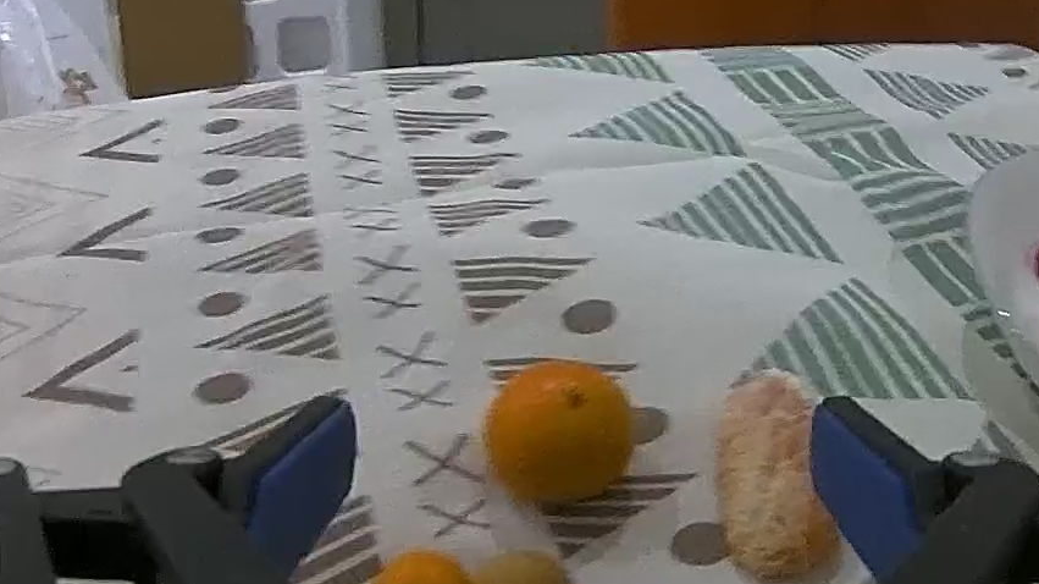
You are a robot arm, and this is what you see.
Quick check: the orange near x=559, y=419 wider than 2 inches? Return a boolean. false
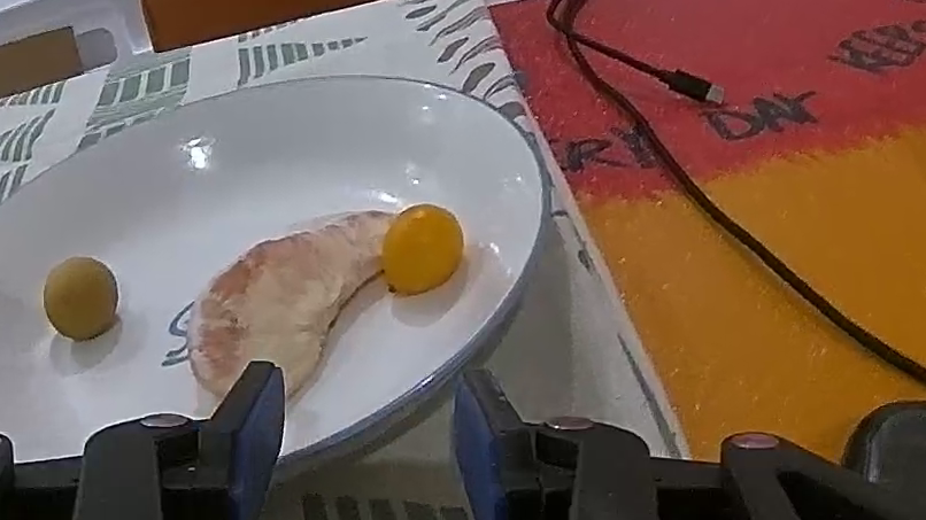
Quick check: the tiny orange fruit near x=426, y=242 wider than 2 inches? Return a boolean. false
